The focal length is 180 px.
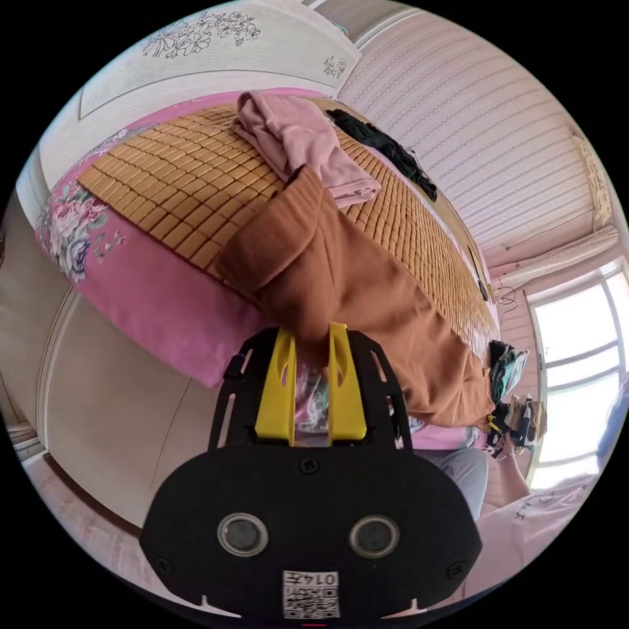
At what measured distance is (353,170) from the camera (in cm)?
33.8

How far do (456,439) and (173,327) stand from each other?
77.7 centimetres

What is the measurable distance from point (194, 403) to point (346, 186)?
81.0 cm

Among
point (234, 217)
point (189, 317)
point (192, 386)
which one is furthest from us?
point (192, 386)

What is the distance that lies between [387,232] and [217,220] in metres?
0.387

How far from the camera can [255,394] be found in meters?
0.073

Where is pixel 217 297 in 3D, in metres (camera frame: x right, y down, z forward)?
(-0.115, -0.028, 0.195)

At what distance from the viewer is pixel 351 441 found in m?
0.060

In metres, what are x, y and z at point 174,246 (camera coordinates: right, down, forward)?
(-0.173, -0.092, 0.174)

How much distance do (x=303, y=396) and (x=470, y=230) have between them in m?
2.516

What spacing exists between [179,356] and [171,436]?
2.016 ft

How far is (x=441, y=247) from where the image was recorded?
66.7 cm

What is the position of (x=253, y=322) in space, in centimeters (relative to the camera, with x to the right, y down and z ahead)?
(-7.5, 0.2, 21.2)

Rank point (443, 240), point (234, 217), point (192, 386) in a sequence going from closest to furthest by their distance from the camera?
point (234, 217) → point (192, 386) → point (443, 240)

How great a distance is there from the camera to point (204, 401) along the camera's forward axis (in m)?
0.576

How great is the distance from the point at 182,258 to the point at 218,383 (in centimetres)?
15.8

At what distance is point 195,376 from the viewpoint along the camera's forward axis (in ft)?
0.622

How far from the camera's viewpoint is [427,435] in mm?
339

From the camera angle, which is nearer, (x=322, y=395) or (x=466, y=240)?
(x=322, y=395)

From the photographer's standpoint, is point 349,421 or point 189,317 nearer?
point 349,421

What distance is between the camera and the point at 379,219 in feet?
1.361

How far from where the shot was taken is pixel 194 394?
0.563 meters

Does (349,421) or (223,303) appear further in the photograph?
(223,303)
